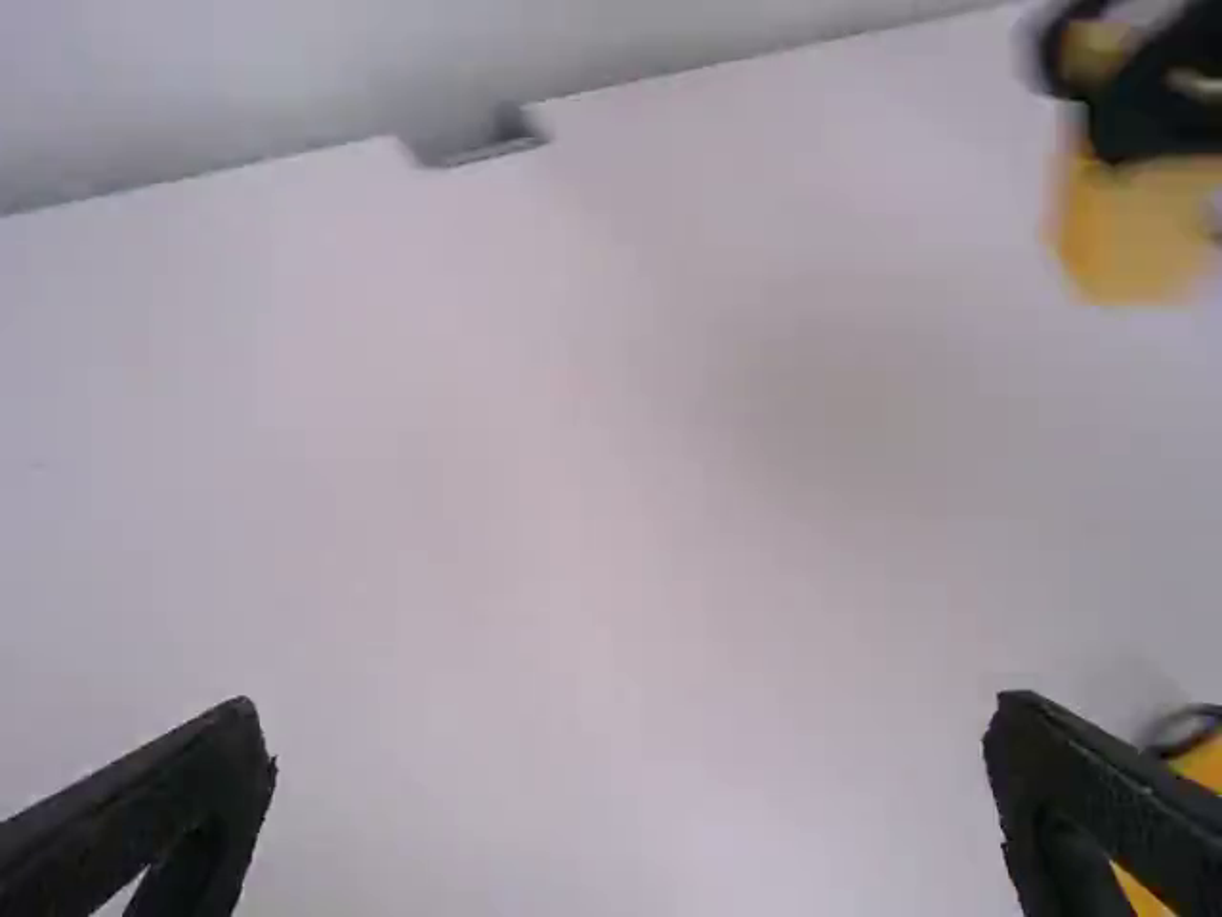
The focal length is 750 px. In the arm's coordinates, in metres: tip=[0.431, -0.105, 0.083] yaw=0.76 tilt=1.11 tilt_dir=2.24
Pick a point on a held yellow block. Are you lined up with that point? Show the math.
Held yellow block: at (1131, 234)
Going straight down, the gripper lands at: (556, 876)
Error right in the image ≈ 0.097 m
Error up in the image ≈ 0.093 m
Image right, in the arm's axes = (cos(yaw), sin(yaw)) = (cos(0.76), sin(0.76)) = (0.725, 0.689)
Image up, in the arm's axes = (-sin(yaw), cos(yaw)) = (-0.689, 0.725)
Move = error right × image right + error up × image up = 0.097 × (0.725, 0.689) + 0.093 × (-0.689, 0.725) = (0.006, 0.134) m
New position = tip + move = (0.431, -0.105) + (0.006, 0.134) = (0.437, 0.029) m
Distance to move = √(0.006² + 0.134²) = 0.134 m
Lined up (within 0.02 m)? 0.134 ≥ 0.02, so no
